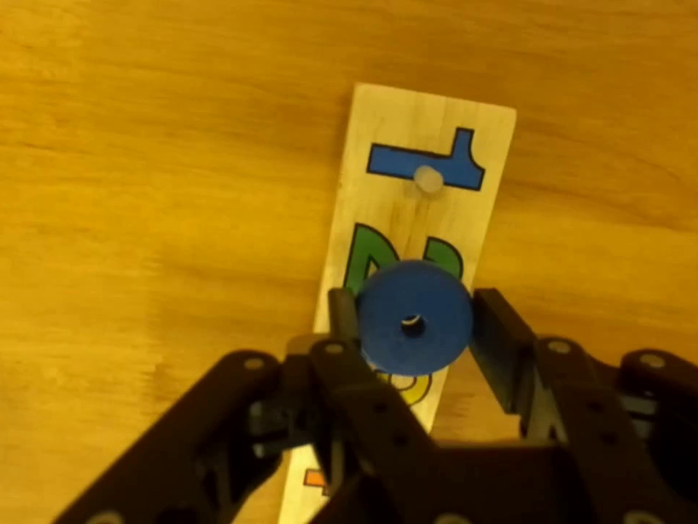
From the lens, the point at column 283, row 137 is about 18.1cm away.
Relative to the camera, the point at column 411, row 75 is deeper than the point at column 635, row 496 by 10.2cm.
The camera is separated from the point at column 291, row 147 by 18.2cm.
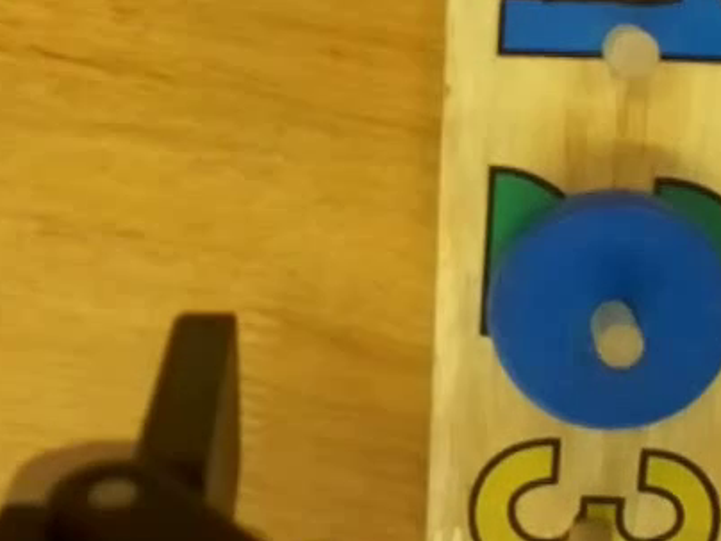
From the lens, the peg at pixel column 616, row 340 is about 19.8cm away.
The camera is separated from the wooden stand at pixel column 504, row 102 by 20.5cm.
